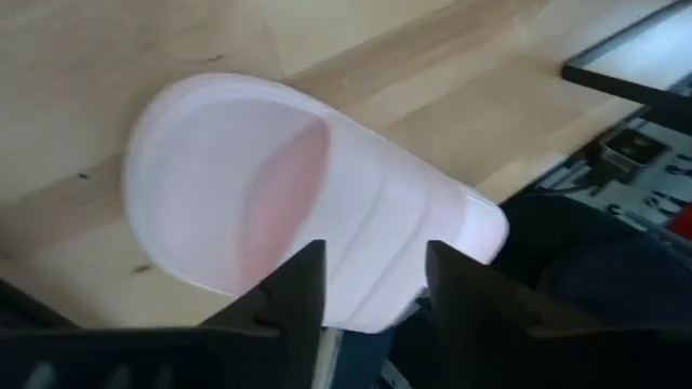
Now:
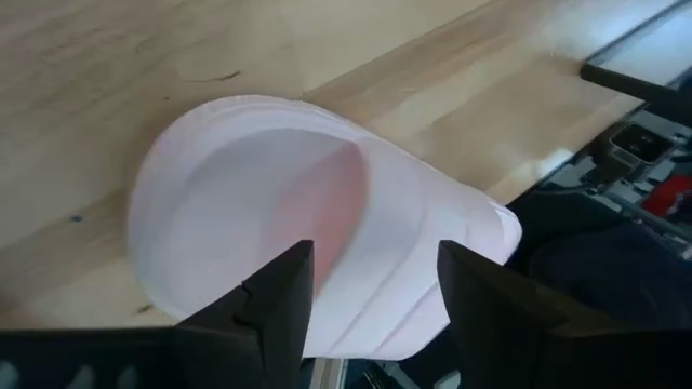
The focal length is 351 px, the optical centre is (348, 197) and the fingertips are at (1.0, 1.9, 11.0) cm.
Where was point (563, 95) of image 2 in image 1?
[549, 95]
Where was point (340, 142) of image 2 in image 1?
[306, 116]
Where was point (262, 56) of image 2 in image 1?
[244, 42]
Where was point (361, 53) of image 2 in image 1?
[336, 44]
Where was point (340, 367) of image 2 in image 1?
[332, 340]
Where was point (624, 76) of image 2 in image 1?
[614, 78]
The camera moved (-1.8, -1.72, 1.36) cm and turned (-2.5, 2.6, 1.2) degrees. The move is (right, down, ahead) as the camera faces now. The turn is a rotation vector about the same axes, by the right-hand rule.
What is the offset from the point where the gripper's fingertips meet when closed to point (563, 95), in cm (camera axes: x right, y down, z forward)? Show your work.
Match in image 1: (549, 95)
Lens distortion: small
Corrected for the turn = (549, 95) rotated by (2.5, -2.6, -1.2) degrees = (529, 77)
Disparity in x = 529 − 563 = -34 px
Pixels from centre = 529 − 348 = 181 px
Depth = (focal length × move right − pixels from centre × move ahead) / disparity = (351 × (-1.8) − 181 × 1.36) / (-34) = (-631.8 − 246.16) / (-34) = -877.96 / (-34) = 25.8 cm
Right of the camera ≈ 16.0 cm
Down from the camera ≈ -7.6 cm
From the fingertips = (right, down, depth) − fingertips = (16.0, -7.6, 25.8) − (1.0, 1.9, 11.0) = (15.0, -9.5, 14.8) cm
Between the fingers? no
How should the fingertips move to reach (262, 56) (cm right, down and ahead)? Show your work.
Match in image 1: (244, 42)
Lens distortion: small
Corrected for the turn = (244, 42) rotated by (2.5, -2.6, -1.2) degrees = (221, 23)
Disparity in x = 221 − 262 = -41 px
Pixels from centre = 221 − 348 = -127 px
Depth = (focal length × move right − pixels from centre × move ahead) / disparity = (351 × (-1.8) − (-127) × 1.36) / (-41) = (-631.8 − (-172.72)) / (-41) = -459.08 / (-41) = 11.2 cm
Right of the camera = (x − centre x) × depth / focal length = (262 − 348) × 11.2 / 351 = -2.7 cm
Down from the camera = (y − centre y) × depth / focal length = (56 − 197) × 11.2 / 351 = -4.5 cm
From the fingertips = (right, down, depth) − fingertips = (-2.7, -4.5, 11.2) − (1.0, 1.9, 11.0) = (-3.7, -6.4, 0.2) cm
Between the fingers? no
